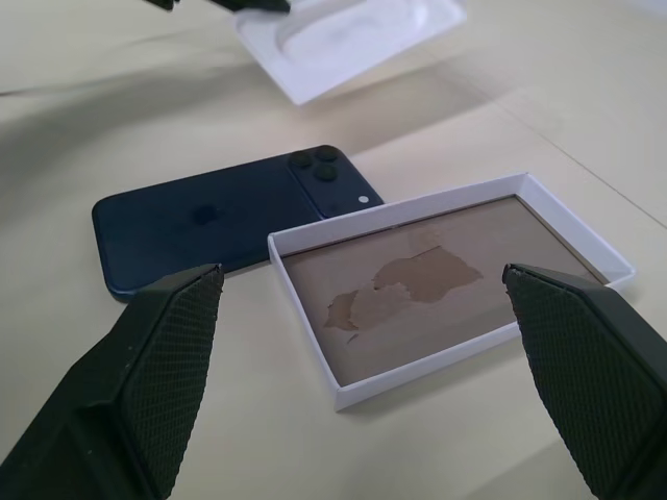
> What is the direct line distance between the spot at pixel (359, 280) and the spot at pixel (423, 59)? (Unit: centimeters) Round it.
30 centimeters
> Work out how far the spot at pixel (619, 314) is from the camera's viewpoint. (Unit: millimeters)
68 millimeters
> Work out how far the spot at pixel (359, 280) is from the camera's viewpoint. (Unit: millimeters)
216 millimeters
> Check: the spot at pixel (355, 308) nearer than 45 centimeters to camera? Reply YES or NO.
YES
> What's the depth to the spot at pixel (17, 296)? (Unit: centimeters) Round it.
20 centimeters
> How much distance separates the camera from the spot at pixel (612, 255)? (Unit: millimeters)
232 millimeters
